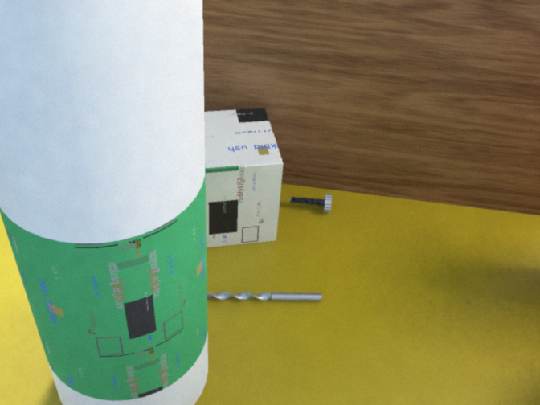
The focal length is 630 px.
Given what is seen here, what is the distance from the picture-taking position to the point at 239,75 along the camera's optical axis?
44.7cm

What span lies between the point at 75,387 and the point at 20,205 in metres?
0.125

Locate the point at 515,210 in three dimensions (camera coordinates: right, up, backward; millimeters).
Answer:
(194, -6, -499)

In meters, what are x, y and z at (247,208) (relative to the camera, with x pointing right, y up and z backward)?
(-0.015, -0.004, -0.434)

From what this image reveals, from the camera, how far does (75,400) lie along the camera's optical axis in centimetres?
33.1

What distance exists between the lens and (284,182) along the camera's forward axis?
50.9 centimetres

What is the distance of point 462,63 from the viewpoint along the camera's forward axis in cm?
42.0

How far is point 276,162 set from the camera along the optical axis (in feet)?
1.352

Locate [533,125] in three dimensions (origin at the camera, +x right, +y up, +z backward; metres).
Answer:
(0.186, 0.054, -0.445)

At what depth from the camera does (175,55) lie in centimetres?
21.0

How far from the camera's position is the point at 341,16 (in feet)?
1.339

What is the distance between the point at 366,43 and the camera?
0.419 metres

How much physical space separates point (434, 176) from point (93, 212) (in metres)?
0.319

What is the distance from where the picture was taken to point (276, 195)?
1.414 ft

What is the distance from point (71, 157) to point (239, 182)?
20.9 centimetres

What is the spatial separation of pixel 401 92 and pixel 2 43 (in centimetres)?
30.5

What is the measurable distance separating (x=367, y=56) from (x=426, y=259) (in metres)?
0.151

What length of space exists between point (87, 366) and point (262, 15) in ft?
0.800
